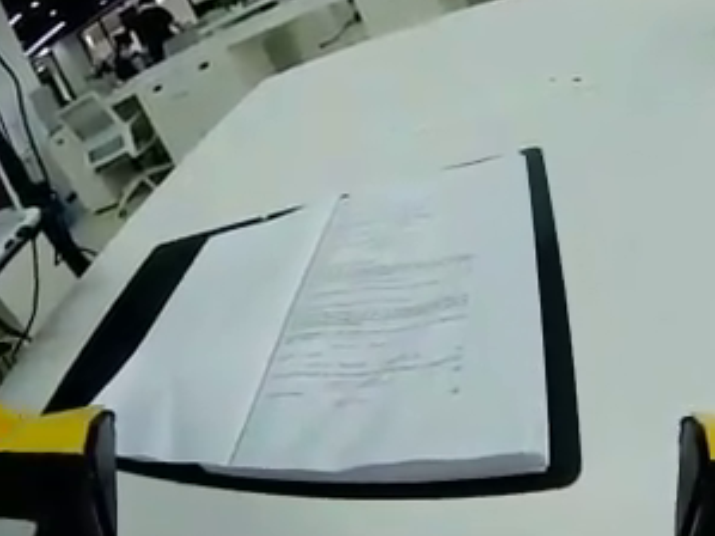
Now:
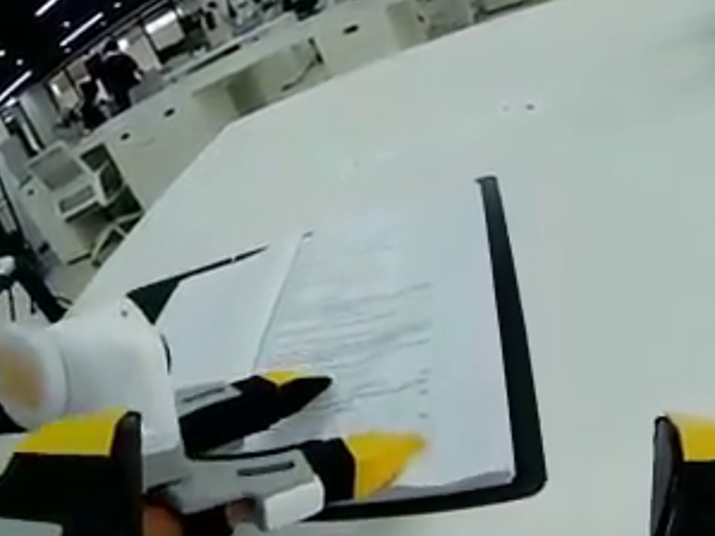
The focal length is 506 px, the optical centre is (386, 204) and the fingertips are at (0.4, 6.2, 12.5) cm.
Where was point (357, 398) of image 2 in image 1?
[389, 370]
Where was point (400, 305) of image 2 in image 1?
[438, 274]
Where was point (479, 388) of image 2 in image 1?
[515, 368]
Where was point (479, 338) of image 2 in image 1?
[518, 315]
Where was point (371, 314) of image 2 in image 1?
[408, 282]
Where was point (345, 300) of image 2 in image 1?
[381, 265]
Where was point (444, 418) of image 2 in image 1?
[478, 397]
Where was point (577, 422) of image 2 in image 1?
[614, 410]
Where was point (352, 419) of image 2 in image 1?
[383, 392]
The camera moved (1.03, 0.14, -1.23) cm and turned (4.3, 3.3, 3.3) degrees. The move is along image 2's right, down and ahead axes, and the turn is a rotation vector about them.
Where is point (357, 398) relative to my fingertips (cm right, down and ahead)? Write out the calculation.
Match in image 1: (389, 370)
Lens distortion: too large to triangulate
Depth ≈ 29.4 cm
Right of the camera ≈ -1.8 cm
Down from the camera ≈ 11.9 cm
Offset = (right, down, depth) − fingertips = (-1.8, 11.9, 29.4) − (0.4, 6.2, 12.5) = (-2.2, 5.7, 16.9) cm
Between the fingers? no
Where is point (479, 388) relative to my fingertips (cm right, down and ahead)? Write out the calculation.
Match in image 1: (515, 368)
Lens distortion: too large to triangulate
Depth ≈ 26.5 cm
Right of the camera ≈ 5.2 cm
Down from the camera ≈ 10.3 cm
Offset = (right, down, depth) − fingertips = (5.2, 10.3, 26.5) − (0.4, 6.2, 12.5) = (4.8, 4.1, 14.0) cm
Between the fingers? no
